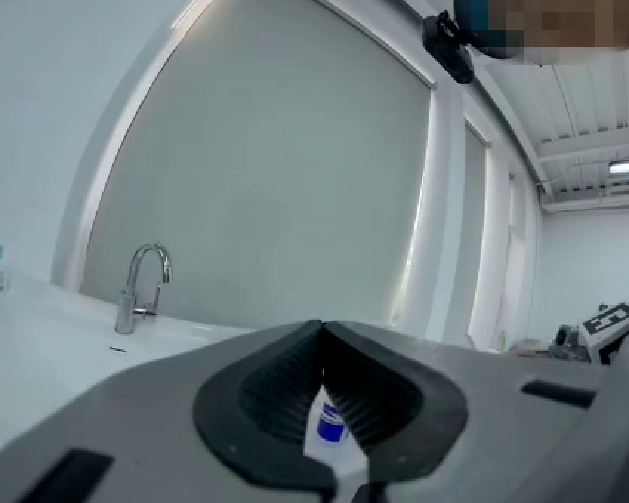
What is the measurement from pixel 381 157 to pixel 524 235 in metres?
2.450

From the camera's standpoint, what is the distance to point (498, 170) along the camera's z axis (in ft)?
5.902

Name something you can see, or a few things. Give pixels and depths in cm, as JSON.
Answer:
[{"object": "faucet", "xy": [144, 286], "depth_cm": 68.7}]

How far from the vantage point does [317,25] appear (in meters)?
0.872

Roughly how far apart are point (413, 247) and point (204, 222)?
1.188 m

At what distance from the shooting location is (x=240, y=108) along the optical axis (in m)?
0.770

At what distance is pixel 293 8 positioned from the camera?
2.603ft

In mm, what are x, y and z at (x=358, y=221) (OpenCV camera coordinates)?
(226, -152, 1112)

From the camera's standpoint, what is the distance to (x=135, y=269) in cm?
47.6

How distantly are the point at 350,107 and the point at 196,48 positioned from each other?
31.65 inches

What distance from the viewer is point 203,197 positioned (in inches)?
29.76

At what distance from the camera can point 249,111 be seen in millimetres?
789

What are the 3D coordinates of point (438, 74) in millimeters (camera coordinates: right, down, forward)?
(984, -1350, 1261)

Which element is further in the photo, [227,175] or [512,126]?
[512,126]

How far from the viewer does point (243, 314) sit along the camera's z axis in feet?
2.867

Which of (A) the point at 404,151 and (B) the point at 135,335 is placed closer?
(B) the point at 135,335

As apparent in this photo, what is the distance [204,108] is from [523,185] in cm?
351.7

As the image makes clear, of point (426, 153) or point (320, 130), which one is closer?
point (320, 130)
